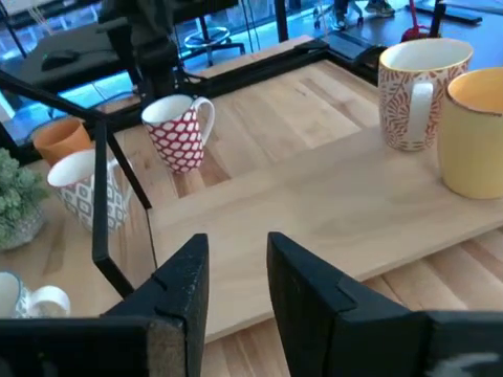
A list of the two items meant to run from right to left was accidentally written left to right. Which item heads that mistaken list, the yellow glazed mug at [487, 120] or the red mug at [171, 122]?
A: the yellow glazed mug
B: the red mug

B: the red mug

If the yellow glazed mug at [487, 120] is struck on the side facing away from the red mug at [171, 122], which way does it get knocked from the camera's view, right or left?
A: left
B: right

A: left

If a cord tied at the lens exactly reached the red mug at [171, 122], would it be too short for the yellow glazed mug at [487, 120]?
A: yes
B: no

B: no

